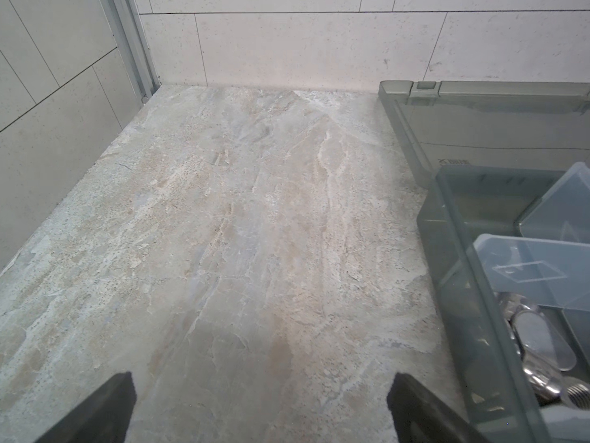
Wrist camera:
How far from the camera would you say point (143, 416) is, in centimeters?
Approx. 13.6 cm.
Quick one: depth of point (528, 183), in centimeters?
Approx. 20.2 cm.
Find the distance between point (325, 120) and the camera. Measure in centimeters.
Approx. 33.3 cm.
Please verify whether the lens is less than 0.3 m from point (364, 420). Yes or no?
Yes.
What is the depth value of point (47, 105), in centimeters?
Approx. 26.4 cm.
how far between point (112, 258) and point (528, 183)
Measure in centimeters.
Approx. 30.0 cm.
